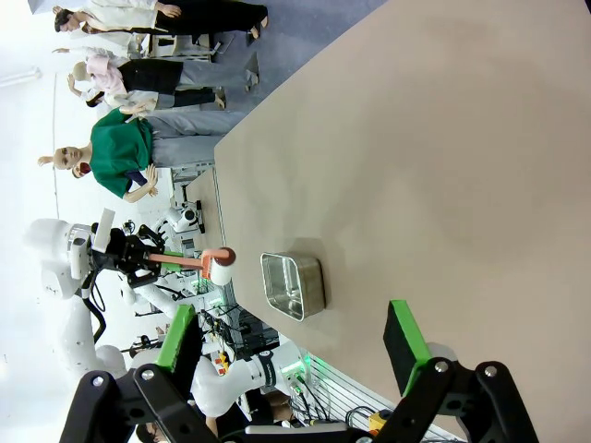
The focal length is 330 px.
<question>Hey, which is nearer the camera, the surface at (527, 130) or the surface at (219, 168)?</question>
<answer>the surface at (527, 130)</answer>
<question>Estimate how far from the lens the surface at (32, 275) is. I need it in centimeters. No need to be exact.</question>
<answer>338 centimeters</answer>
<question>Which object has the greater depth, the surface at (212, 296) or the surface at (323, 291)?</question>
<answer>the surface at (212, 296)</answer>
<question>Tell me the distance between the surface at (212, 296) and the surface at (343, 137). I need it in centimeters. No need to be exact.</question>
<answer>187 centimeters</answer>
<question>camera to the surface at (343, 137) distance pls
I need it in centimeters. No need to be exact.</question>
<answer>51 centimeters</answer>
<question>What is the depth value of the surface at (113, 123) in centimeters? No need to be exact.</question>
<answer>162 centimeters</answer>
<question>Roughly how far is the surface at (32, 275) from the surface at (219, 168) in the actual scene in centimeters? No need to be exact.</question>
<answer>396 centimeters</answer>
